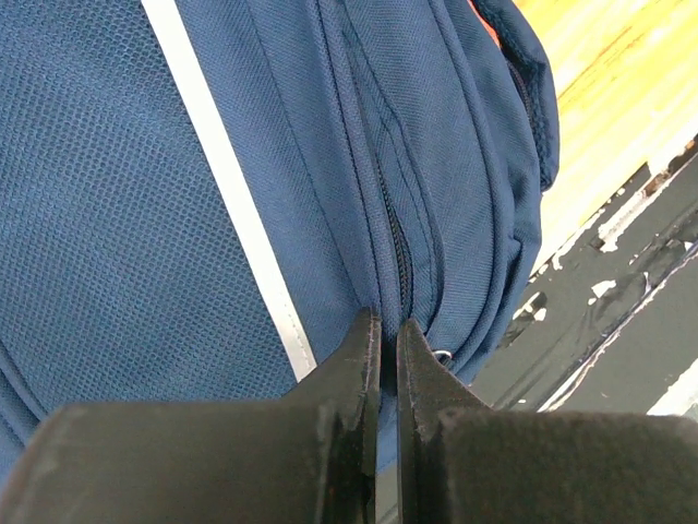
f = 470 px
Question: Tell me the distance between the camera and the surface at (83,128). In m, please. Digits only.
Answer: 0.133

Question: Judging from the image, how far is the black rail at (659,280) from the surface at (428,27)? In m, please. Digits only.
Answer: 0.242

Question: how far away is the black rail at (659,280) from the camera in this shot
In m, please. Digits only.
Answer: 0.280

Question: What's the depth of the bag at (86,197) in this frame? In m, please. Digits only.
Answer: 0.136

